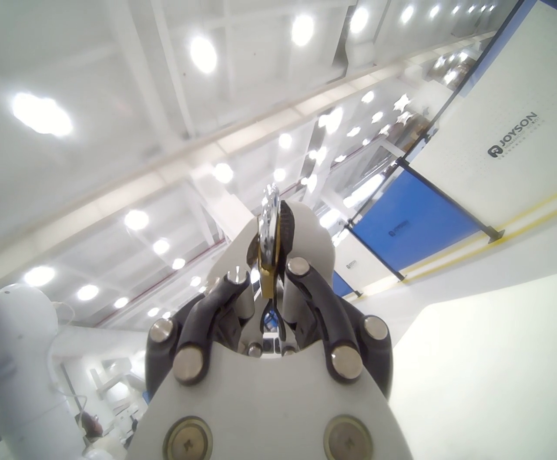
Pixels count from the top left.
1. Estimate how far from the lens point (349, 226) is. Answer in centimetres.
I'd estimate 322.7 cm.
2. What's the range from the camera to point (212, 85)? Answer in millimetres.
Estimated at 2952 mm.
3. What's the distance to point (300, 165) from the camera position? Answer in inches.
I'd estimate 216.7 in.
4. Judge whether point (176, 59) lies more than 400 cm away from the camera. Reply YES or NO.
NO
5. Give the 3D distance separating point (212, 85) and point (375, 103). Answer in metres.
About 4.056 m, straight-line.
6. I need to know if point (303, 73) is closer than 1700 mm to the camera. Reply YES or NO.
NO
